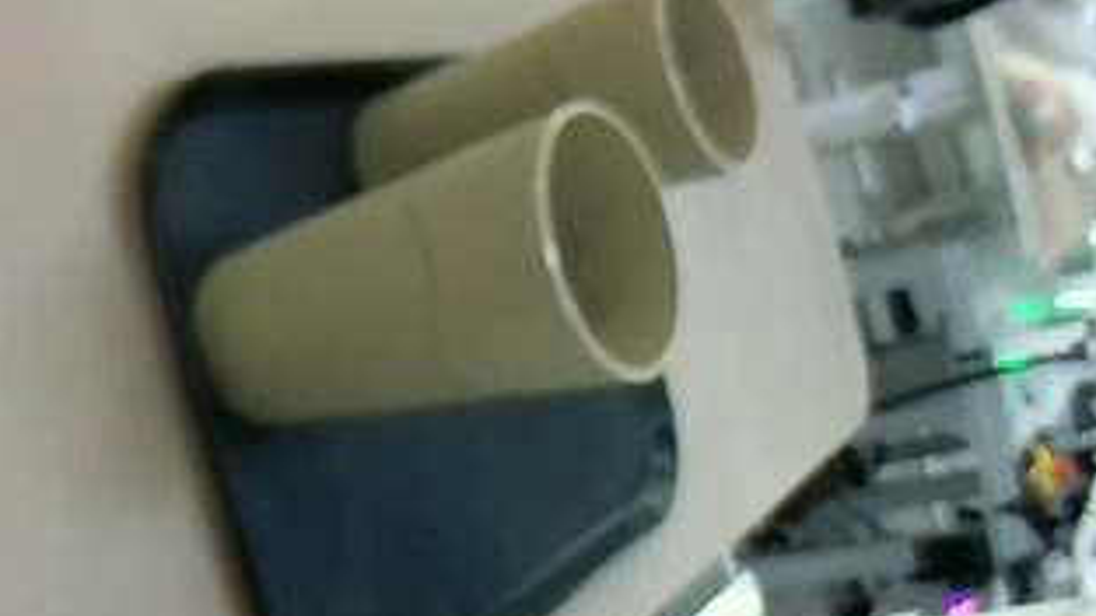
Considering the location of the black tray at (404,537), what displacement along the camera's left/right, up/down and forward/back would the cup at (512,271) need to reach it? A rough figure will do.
3 cm to the left, 9 cm down, 17 cm forward

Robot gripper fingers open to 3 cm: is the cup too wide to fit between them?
yes

